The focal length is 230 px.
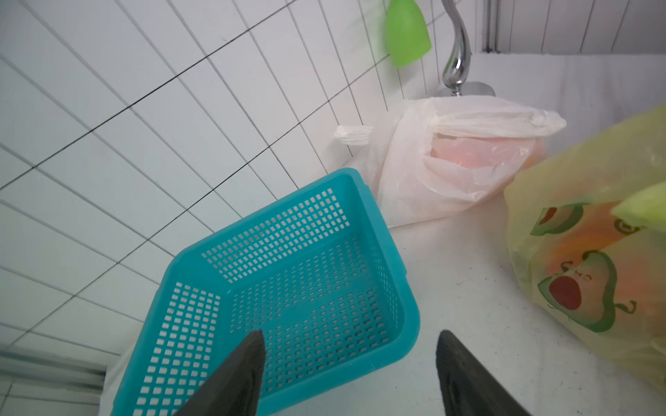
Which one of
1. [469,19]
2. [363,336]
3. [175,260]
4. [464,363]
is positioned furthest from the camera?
[469,19]

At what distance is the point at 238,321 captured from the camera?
37.5cm

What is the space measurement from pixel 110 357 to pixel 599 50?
46.16 inches

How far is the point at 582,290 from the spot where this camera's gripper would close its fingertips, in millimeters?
229

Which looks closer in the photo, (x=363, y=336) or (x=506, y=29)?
(x=363, y=336)

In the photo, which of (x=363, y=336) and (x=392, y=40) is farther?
(x=392, y=40)

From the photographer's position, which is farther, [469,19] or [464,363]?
[469,19]

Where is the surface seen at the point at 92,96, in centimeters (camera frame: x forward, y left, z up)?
(30.9, 33.4, 13.9)

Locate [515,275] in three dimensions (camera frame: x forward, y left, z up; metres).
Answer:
(0.267, -0.195, -0.071)

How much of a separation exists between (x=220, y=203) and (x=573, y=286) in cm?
51.8

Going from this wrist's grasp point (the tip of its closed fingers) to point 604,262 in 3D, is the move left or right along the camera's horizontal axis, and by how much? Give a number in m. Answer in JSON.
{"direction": "right", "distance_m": 0.206}

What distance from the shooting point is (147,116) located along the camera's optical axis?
0.35 meters

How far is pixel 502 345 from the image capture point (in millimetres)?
241

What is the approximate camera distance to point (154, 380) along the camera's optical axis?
0.951ft

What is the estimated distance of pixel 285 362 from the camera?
30.8 cm

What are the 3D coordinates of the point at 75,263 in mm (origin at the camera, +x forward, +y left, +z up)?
(371, 429, -81)

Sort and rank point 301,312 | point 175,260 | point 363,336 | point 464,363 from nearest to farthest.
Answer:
point 464,363 < point 363,336 < point 301,312 < point 175,260

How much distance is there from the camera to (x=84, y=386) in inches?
17.16

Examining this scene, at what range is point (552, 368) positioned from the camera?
0.714 feet

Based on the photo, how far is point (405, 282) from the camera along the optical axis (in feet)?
0.69

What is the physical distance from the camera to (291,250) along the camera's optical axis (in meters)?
0.41

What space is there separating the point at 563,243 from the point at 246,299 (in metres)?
0.43

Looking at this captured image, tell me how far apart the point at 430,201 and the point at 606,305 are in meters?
0.17

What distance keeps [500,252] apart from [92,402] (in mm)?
729

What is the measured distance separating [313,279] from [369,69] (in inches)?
17.14

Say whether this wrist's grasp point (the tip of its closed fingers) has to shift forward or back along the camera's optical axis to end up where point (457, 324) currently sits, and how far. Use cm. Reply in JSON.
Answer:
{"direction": "forward", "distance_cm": 17.2}

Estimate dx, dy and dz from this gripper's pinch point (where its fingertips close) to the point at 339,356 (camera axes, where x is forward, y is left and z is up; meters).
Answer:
(0.193, 0.007, -0.120)
